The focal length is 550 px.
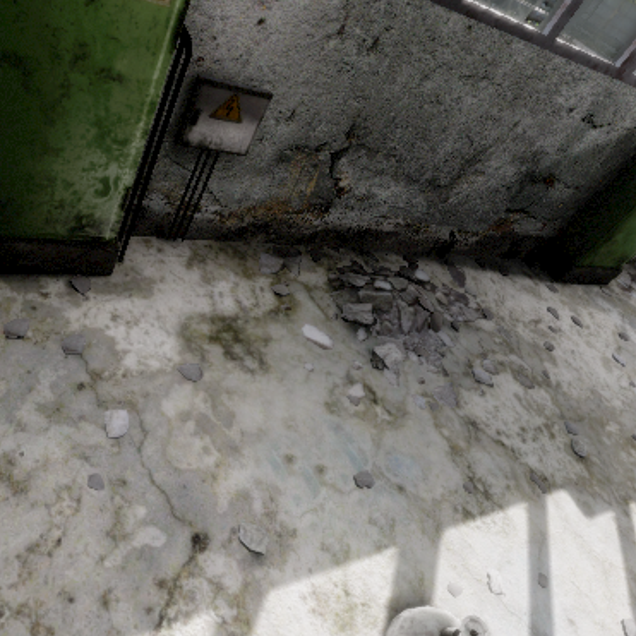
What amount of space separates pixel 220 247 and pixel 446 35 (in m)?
2.71

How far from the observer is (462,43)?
15.0ft

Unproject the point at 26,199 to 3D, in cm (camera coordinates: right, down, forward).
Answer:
(-194, -79, 343)

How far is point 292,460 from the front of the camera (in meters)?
3.97

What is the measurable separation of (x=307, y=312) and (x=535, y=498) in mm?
2448

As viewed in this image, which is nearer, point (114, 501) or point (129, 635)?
point (129, 635)

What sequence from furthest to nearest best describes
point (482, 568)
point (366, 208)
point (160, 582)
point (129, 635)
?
point (366, 208), point (482, 568), point (160, 582), point (129, 635)

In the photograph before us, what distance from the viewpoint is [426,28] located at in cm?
430

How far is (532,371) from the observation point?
6.24 metres

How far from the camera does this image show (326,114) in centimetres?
455

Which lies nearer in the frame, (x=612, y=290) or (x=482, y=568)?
(x=482, y=568)

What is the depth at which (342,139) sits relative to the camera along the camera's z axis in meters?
4.86

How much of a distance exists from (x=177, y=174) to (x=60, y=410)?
6.82ft

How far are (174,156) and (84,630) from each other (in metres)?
3.17

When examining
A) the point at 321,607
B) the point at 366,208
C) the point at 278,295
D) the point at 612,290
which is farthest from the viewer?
the point at 612,290

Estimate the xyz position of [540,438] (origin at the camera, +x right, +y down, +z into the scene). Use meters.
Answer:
(2.06, 1.09, 5.50)

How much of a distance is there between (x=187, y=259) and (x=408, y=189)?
2.51 meters

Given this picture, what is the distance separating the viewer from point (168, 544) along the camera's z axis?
10.5 feet

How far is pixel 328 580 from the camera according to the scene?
3.53 metres

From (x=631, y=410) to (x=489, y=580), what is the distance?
3.55 m

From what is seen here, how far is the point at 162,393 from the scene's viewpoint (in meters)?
3.80

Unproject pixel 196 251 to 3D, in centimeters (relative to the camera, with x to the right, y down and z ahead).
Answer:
(-114, -64, 496)

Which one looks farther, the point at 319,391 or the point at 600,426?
the point at 600,426
